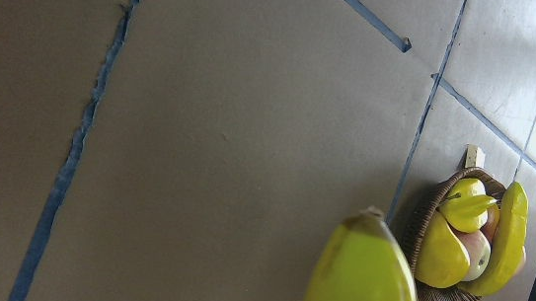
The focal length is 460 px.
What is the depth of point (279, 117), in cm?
40.7
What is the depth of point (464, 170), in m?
0.615
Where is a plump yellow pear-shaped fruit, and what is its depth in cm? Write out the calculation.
Position in the image: (442, 265)
Edge pixels: (422, 245), (469, 259)
Span in the image = √((469 − 422)² + (259 − 245)²) = 49 px
Actual span ≈ 6.3 cm
Depth = focal length × actual span / span in the image = 460 × 6.3 / 49 = 59.1 cm
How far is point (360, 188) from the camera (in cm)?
52.1
